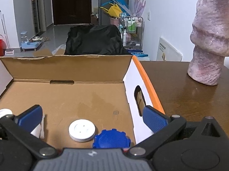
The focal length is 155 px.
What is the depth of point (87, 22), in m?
4.448
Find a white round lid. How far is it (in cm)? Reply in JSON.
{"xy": [81, 129], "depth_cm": 21.8}
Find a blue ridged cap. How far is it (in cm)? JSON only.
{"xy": [112, 139], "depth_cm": 19.4}
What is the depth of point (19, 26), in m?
2.498
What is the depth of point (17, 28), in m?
2.420
